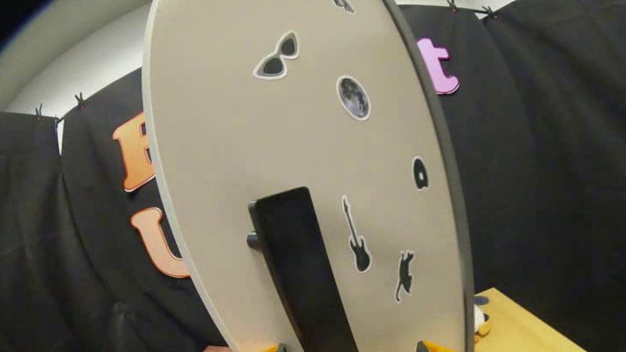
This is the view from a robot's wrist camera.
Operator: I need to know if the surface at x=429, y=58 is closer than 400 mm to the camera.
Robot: No
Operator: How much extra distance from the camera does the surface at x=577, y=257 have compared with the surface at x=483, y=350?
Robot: Taking the surface at x=483, y=350 as the reference, the surface at x=577, y=257 is farther away by 189 mm.
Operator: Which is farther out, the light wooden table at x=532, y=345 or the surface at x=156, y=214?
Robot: Measured from the camera, the farther of the light wooden table at x=532, y=345 and the surface at x=156, y=214 is the surface at x=156, y=214.
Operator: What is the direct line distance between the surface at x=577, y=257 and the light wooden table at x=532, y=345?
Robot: The light wooden table at x=532, y=345 lies at a distance from the surface at x=577, y=257 of about 538 mm.
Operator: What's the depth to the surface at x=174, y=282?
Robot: Measured from the camera, the surface at x=174, y=282 is 777 mm away.
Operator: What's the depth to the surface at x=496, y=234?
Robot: The depth at the surface at x=496, y=234 is 854 mm.
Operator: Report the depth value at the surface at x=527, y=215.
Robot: Looking through the camera, the surface at x=527, y=215 is about 833 mm away.
